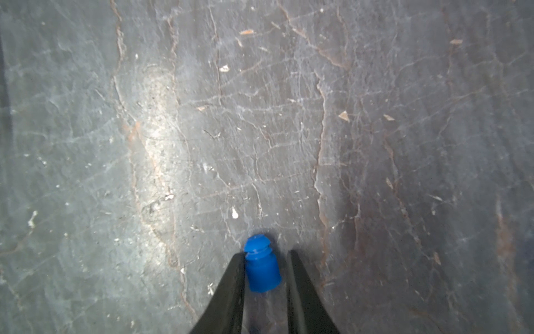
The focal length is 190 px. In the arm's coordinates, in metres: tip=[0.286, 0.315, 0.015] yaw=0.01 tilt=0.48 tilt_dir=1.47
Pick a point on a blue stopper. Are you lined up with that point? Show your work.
Blue stopper: pixel (260, 265)
Spot straight below the gripper: (264, 268)
Gap right in the image ≈ -0.002 m
Gap up in the image ≈ 0.004 m
Image right, in the arm's axes = (cos(yaw), sin(yaw)) = (cos(0.01), sin(0.01)) = (1.000, 0.010)
Image up, in the arm's axes = (-sin(yaw), cos(yaw)) = (-0.010, 1.000)
Move = gap right * image right + gap up * image up = -0.002 * (1.000, 0.010) + 0.004 * (-0.010, 1.000) = (-0.002, 0.004) m
New position = tip + move = (0.286, 0.315) + (-0.002, 0.004) = (0.284, 0.319) m
Distance to move = sqrt((-0.002)^2 + 0.004^2) = 0.004 m
Lined up (within 0.02 m)? 0.004 < 0.02, so yes
